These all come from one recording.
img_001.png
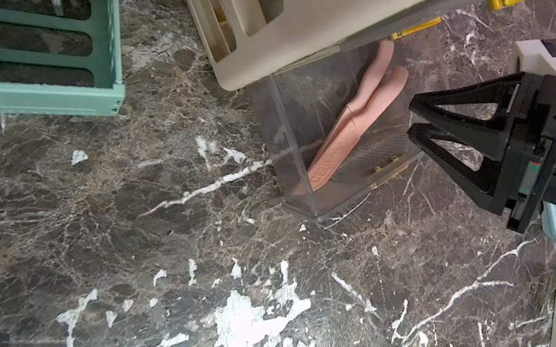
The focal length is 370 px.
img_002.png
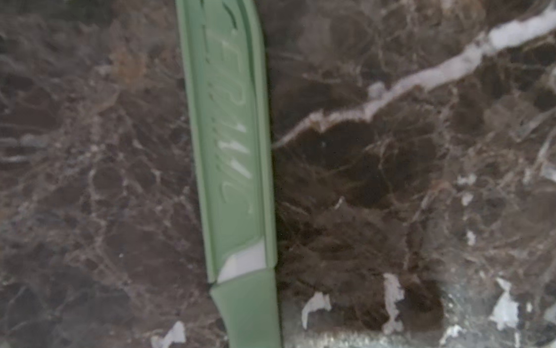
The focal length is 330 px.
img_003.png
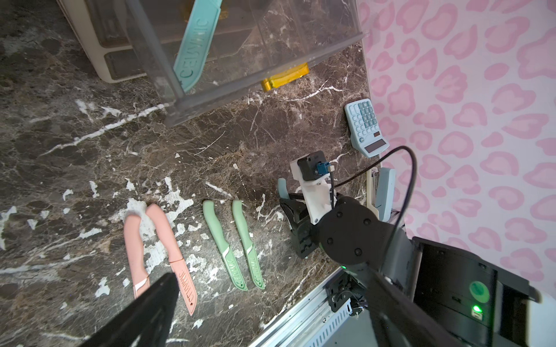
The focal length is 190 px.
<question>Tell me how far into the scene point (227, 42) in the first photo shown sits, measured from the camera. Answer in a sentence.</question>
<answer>I'd say 295 mm.</answer>
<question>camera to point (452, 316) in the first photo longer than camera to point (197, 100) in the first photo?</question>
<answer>Yes.</answer>
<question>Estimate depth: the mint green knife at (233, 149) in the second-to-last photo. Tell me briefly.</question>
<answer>Looks like 91 mm.</answer>
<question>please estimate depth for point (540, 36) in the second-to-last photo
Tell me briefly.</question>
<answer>Estimated at 80 mm.</answer>
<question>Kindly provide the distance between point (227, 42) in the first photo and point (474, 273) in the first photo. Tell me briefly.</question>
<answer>Just about 418 mm.</answer>
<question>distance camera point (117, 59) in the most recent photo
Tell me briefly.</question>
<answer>Close to 208 mm.</answer>
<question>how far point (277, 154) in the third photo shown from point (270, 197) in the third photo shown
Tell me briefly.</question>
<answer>~83 mm</answer>
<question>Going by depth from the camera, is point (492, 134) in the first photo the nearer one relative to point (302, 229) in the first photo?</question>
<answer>Yes.</answer>
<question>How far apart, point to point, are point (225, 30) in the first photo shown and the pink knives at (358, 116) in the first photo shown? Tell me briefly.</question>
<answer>Looks like 146 mm.</answer>
